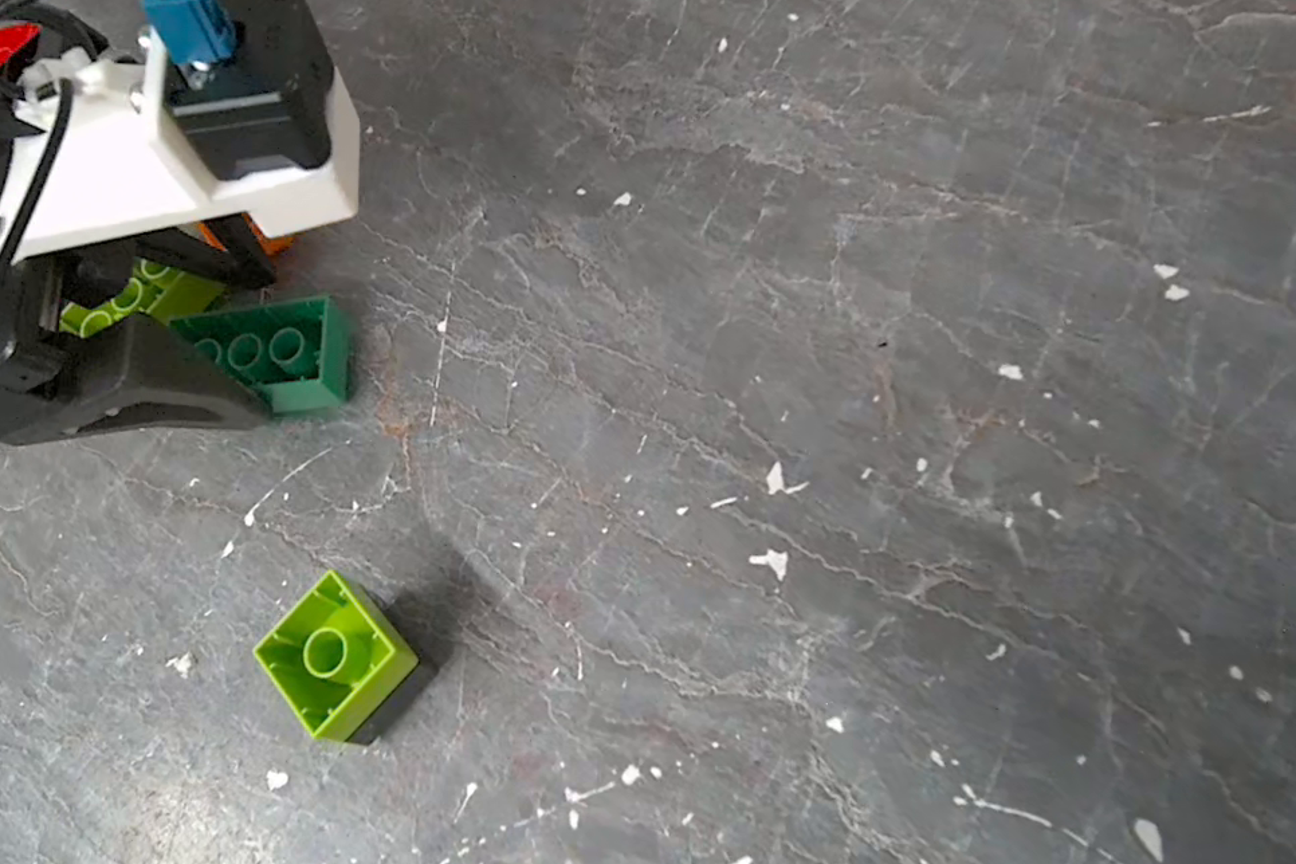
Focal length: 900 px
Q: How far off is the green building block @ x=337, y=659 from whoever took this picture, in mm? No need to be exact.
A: About 273 mm from the camera.
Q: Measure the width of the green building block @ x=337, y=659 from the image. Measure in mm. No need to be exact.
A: Close to 38 mm.
